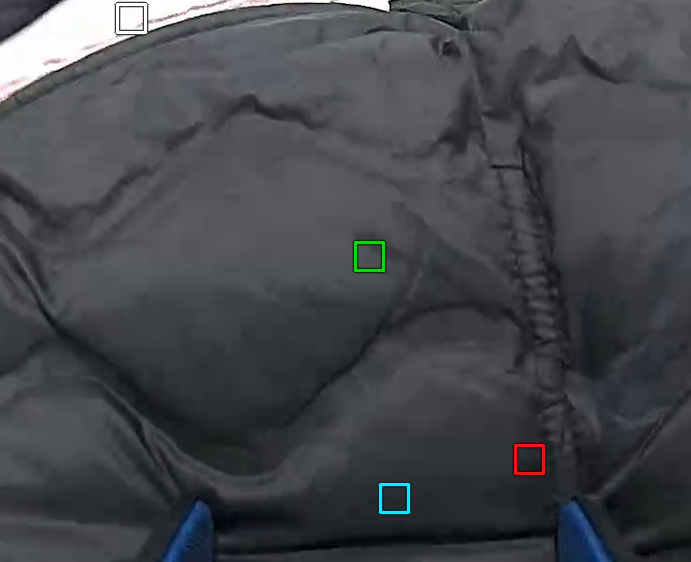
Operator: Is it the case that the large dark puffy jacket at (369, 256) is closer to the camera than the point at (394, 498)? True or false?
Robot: False.
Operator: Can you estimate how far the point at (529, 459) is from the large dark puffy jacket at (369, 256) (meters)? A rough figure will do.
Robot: 0.06 metres.
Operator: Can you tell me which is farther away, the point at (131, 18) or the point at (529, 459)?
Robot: The point at (131, 18).
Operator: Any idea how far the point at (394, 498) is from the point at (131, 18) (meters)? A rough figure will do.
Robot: 0.48 metres.
